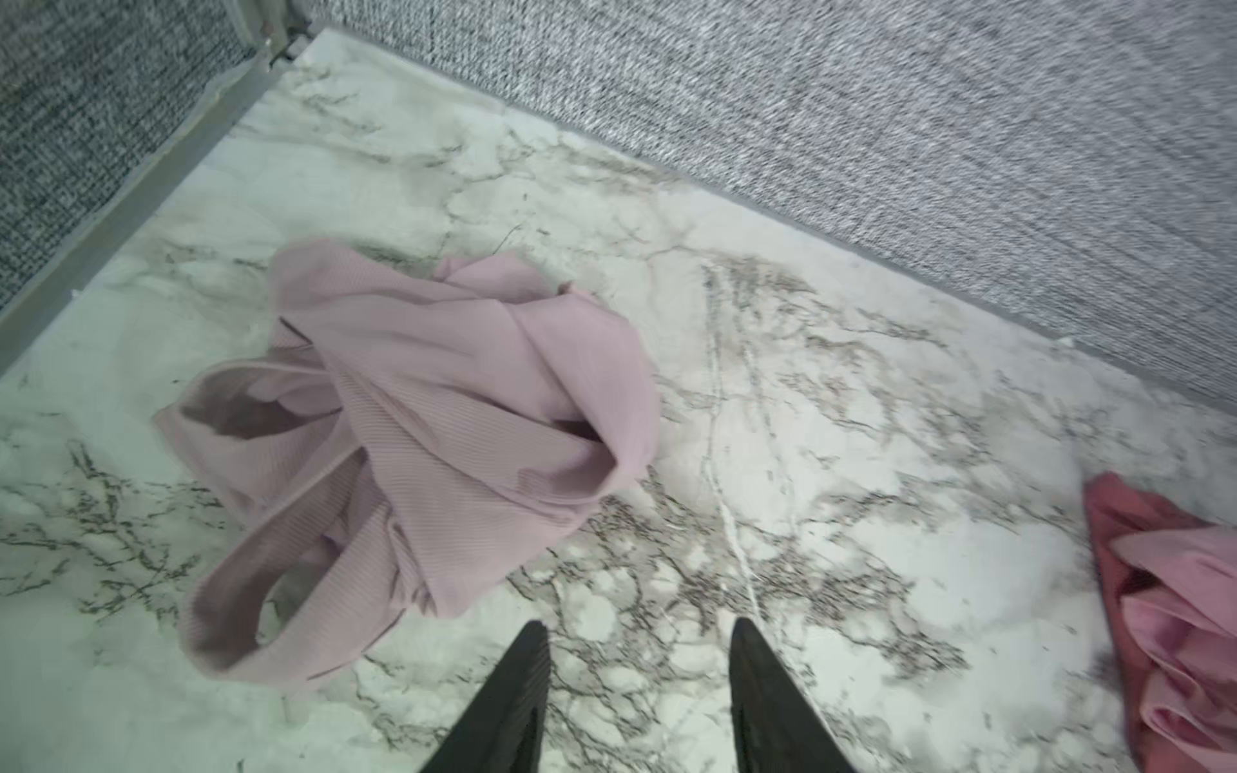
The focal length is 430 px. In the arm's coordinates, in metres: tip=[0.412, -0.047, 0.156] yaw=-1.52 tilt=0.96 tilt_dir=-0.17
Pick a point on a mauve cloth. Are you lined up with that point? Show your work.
Mauve cloth: at (435, 422)
Where the gripper would land if lowered vertically: (546, 635)
Error right in the image ≈ -0.058 m
Error up in the image ≈ 0.071 m
Image right, in the arm's axes = (cos(yaw), sin(yaw)) = (cos(-1.52), sin(-1.52)) = (0.051, -0.999)
Image up, in the arm's axes = (-sin(yaw), cos(yaw)) = (0.999, 0.051)
Move = error right × image right + error up × image up = -0.058 × (0.051, -0.999) + 0.071 × (0.999, 0.051) = (0.068, 0.062) m
New position = tip + move = (0.412, -0.047) + (0.068, 0.062) = (0.480, 0.015) m
Length of the move = √(0.068² + 0.062²) = 0.092 m
Lined up (within 0.02 m)? 0.092 ≥ 0.02, so no
